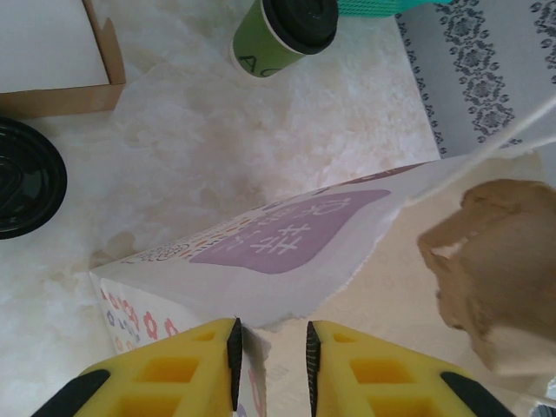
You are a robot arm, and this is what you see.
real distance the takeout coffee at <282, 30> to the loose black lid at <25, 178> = 26 cm
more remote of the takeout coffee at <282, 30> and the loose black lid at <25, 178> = The takeout coffee
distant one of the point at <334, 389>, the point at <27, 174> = The point at <27, 174>
